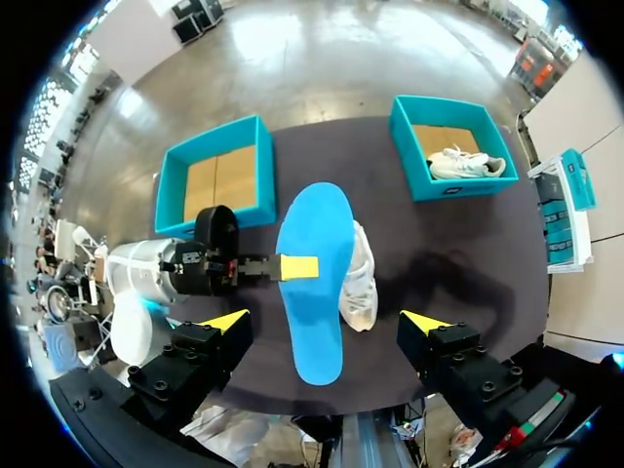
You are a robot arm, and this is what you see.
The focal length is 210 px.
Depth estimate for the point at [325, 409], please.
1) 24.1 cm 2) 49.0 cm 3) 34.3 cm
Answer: 2
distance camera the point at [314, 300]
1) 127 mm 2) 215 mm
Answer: 2
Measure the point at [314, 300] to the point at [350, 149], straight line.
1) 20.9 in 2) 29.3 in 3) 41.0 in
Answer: 1
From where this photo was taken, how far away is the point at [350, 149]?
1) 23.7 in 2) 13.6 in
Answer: 1
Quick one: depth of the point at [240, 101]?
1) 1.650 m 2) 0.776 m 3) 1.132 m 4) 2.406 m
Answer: 1
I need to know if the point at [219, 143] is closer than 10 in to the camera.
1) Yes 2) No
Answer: 2
